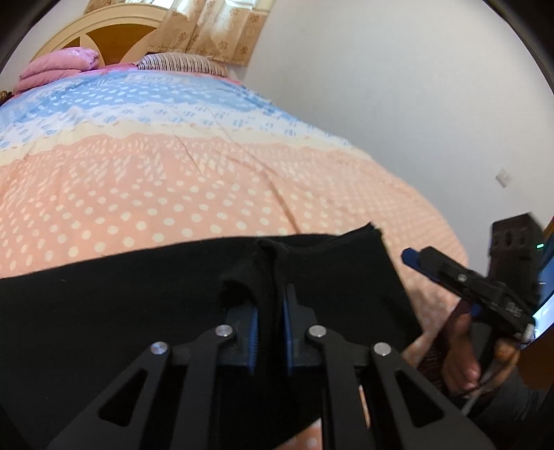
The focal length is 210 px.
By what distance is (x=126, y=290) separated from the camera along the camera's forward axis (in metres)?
0.102

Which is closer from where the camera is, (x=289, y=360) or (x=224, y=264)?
(x=289, y=360)

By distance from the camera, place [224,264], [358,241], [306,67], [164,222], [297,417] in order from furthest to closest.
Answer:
[306,67]
[358,241]
[164,222]
[224,264]
[297,417]

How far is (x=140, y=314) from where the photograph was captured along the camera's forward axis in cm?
9.8

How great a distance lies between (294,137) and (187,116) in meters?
0.261

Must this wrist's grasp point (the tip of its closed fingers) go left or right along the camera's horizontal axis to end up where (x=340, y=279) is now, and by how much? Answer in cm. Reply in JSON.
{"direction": "right", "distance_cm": 5.5}

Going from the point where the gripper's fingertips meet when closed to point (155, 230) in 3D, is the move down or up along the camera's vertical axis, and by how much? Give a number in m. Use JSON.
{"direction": "up", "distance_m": 0.041}

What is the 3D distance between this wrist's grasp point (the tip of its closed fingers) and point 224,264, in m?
0.036

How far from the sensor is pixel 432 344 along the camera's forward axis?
0.172 metres

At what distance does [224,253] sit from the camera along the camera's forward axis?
0.145m

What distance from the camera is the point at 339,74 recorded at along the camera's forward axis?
3.883ft

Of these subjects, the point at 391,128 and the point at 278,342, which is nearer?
the point at 278,342

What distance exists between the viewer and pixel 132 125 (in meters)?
0.280

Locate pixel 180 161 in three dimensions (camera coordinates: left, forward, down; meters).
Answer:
(0.116, 0.245, -0.098)

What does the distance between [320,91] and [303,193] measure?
1.567 metres

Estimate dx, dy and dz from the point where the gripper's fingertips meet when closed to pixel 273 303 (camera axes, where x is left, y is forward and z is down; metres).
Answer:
(-0.001, -0.023, 0.000)

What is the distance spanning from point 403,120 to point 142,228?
140.7cm

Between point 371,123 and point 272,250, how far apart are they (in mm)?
1413

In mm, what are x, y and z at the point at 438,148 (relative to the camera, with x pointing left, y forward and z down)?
(-947, 848, -504)

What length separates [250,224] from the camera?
0.198 metres

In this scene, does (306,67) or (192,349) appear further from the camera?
(306,67)

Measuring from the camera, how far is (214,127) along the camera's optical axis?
37.8 cm

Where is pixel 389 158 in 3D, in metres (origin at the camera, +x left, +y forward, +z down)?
(-0.733, 1.102, -0.489)

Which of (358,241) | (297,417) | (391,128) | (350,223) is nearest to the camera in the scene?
(297,417)

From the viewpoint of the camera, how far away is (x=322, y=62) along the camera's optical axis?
1241 millimetres

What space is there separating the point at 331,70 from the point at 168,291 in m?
1.799

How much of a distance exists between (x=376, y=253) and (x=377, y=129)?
130.0 centimetres
